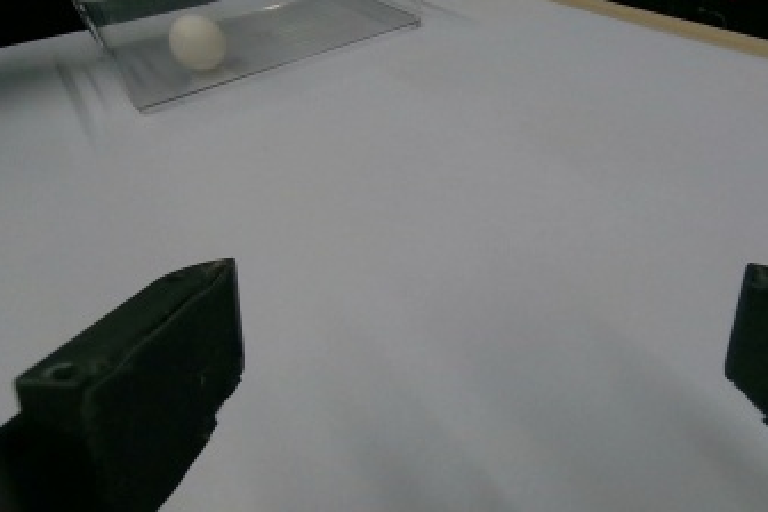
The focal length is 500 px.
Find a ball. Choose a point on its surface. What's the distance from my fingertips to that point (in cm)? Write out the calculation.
Where the fingertips would meet: pixel (472, 266), depth ≈ 11.2 cm
Ball: pixel (197, 42), depth ≈ 35.7 cm
Forward = object depth − fingertip depth = 35.7 − 11.2 = 24.5 cm
Right of the fingertips ≈ -17.9 cm
Down from the fingertips ≈ -14.8 cm
Distance = √(forward² + right² + down²) = √(24.5² + (-17.9)² + (-14.8)²) = 33.8 cm
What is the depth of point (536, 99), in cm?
33.8
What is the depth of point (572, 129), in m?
0.307
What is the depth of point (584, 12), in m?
0.455
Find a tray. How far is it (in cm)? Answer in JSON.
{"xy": [339, 17], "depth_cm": 44.1}
